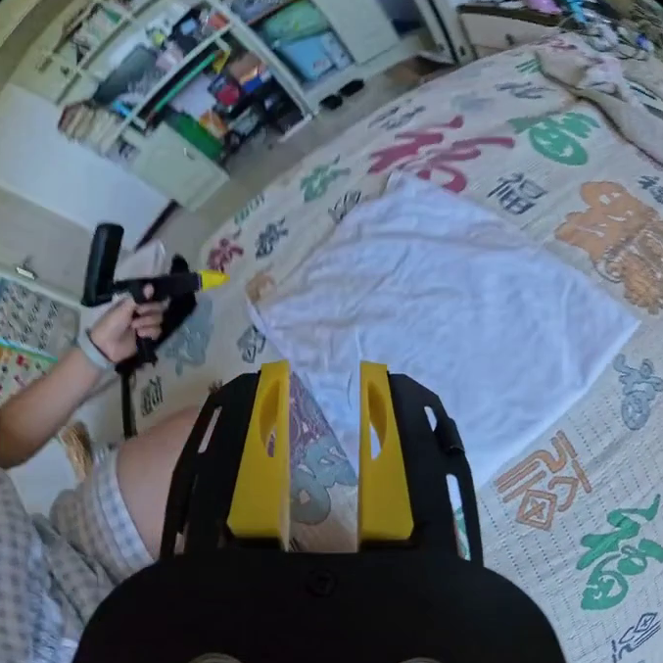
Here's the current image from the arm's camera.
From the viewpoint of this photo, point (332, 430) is 275 millimeters away.
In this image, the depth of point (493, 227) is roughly 270 millimeters.
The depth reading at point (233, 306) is 434 millimeters.
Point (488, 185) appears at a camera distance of 293 millimeters.
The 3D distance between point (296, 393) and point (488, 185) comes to 352 millimeters.
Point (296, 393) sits 313 millimeters from the camera.
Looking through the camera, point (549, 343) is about 203 millimeters away.
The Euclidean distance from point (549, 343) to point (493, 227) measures 143 millimeters.
